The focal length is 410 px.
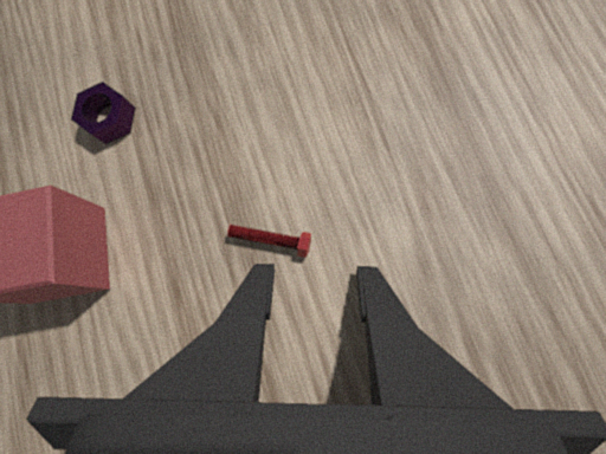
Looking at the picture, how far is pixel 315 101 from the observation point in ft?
0.52

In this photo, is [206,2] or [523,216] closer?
[523,216]

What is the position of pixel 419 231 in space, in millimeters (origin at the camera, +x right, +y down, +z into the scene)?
(41, 1, 144)

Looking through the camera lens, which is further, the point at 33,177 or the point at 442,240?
the point at 33,177

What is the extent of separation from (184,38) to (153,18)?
0.71 inches

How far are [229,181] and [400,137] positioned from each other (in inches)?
2.61

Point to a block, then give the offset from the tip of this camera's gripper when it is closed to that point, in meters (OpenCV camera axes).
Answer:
(51, 246), offset (-0.081, -0.008, -0.015)

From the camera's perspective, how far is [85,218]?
14.5cm

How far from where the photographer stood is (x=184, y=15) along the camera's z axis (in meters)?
0.17

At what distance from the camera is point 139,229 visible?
15.6 centimetres

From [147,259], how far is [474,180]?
0.401 ft

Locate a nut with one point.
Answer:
(95,105)

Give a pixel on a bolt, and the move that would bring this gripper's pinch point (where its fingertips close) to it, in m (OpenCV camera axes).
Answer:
[272,238], offset (-0.015, -0.010, 0.003)

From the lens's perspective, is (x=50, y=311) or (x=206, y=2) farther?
(x=206, y=2)

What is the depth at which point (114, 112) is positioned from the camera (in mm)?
156

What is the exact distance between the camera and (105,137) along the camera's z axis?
16.1 cm

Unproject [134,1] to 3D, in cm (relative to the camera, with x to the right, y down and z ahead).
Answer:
(-7.3, -9.8, 17.8)

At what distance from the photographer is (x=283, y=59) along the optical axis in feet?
0.54

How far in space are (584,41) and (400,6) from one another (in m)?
0.07

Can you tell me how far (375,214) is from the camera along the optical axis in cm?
14.7
